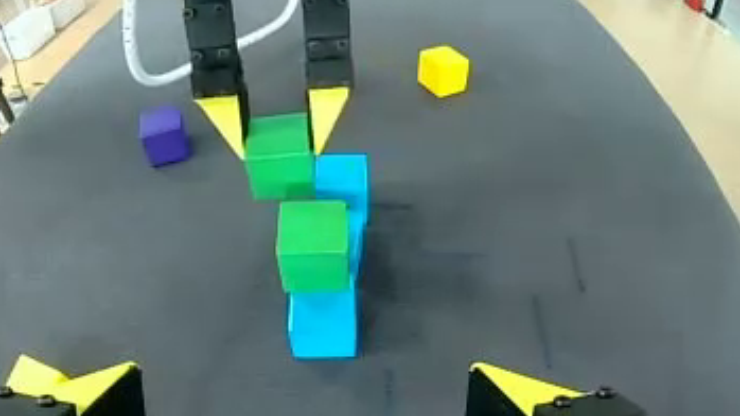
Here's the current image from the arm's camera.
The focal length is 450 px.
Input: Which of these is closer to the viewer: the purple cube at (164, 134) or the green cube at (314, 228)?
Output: the green cube
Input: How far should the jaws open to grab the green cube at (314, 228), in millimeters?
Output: approximately 29 mm
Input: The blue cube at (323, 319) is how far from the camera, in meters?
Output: approximately 0.194 m
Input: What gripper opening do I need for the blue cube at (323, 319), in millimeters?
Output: approximately 30 mm
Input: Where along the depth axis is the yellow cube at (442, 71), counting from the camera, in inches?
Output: approximately 13.5 in
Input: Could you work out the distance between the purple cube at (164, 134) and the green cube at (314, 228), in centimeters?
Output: approximately 16.5 cm
